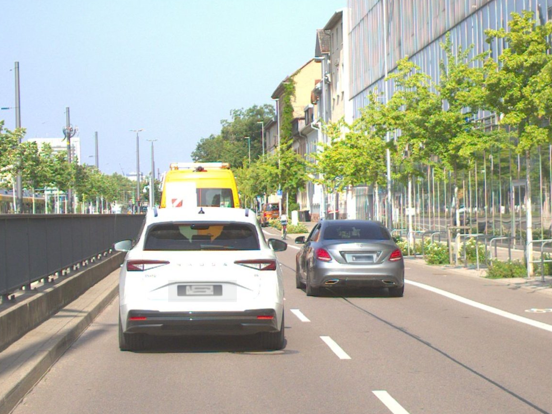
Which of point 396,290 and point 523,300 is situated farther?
point 523,300

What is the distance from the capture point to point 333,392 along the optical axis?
15.1 m

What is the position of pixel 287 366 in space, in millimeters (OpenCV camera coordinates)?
(116, 1695, 17654)

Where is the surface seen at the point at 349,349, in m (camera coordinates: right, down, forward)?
(0.88, 1.71, 19.89)

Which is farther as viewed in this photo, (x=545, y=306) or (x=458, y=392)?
(x=545, y=306)

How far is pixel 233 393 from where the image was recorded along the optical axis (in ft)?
49.6

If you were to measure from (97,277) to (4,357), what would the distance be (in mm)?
13697

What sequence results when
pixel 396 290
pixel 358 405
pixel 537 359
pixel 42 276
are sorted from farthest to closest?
pixel 396 290, pixel 42 276, pixel 537 359, pixel 358 405

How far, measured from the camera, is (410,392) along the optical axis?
15105 mm

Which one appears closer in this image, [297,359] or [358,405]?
[358,405]

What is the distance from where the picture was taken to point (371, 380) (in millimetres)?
16418

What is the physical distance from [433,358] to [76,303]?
714 cm

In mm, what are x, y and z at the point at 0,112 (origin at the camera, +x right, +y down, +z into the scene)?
(-12865, -4400, 77310)

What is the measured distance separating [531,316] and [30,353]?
11.5 m

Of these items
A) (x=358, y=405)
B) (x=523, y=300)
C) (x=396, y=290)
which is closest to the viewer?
(x=358, y=405)

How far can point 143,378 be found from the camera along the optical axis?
658 inches

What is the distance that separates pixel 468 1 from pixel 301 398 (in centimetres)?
5605

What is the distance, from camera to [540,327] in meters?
24.2

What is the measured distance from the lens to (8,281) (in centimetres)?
1803

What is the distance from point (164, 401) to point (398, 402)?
2062 mm

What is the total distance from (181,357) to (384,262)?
35.6ft

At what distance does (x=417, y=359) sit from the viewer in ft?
60.5

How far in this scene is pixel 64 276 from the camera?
80.8 ft
